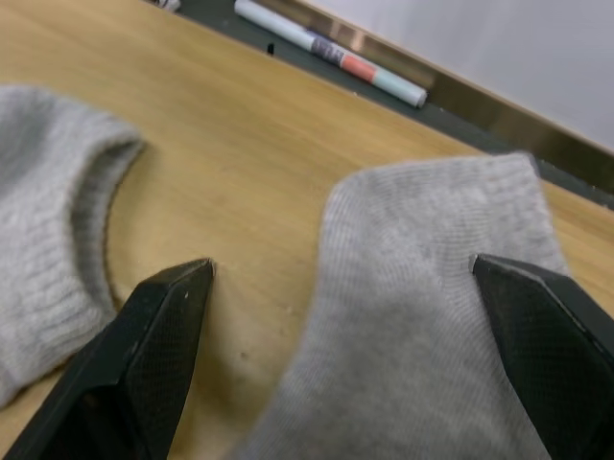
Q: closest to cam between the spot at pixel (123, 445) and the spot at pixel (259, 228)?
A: The spot at pixel (123, 445)
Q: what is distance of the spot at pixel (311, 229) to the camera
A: 11.1 cm
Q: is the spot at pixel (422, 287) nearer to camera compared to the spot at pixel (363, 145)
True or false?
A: True
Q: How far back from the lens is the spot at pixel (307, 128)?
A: 12.9 cm
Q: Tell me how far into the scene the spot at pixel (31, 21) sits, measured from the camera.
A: 14.1 cm
